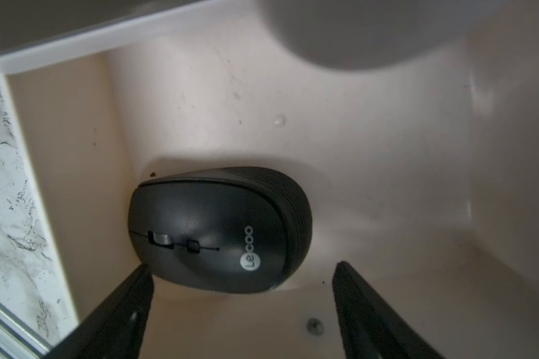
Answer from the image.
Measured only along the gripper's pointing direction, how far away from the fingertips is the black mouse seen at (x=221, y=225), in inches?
0.8
